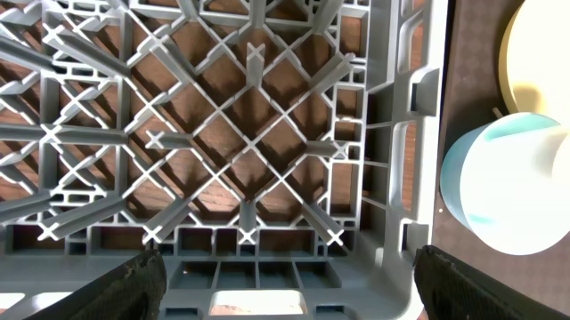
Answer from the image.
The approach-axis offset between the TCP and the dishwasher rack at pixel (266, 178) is 16 cm.
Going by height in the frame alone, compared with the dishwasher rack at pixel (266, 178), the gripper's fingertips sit lower.
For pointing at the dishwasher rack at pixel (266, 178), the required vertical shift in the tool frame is down.
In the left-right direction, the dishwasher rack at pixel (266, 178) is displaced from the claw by 2 cm left.
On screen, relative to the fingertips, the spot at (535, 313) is lower.
